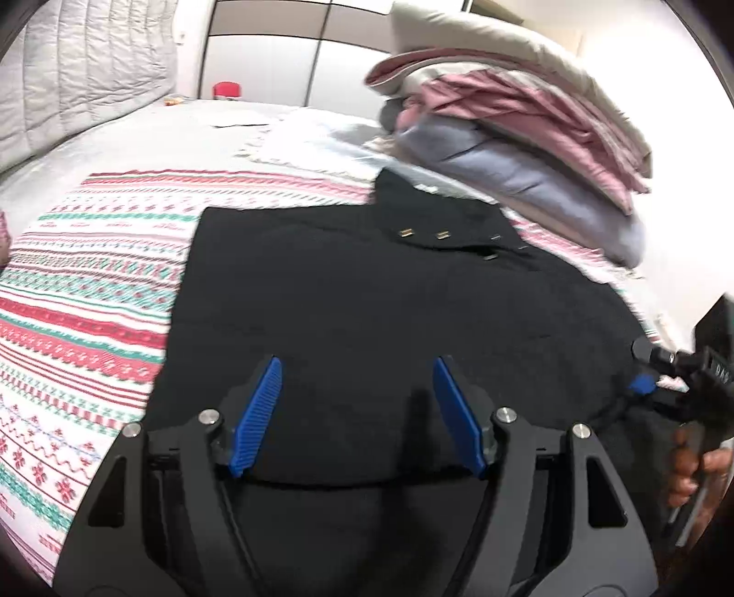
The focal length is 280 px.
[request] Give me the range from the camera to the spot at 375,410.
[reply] Depth: 137mm.
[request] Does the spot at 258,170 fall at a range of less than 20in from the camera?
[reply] yep
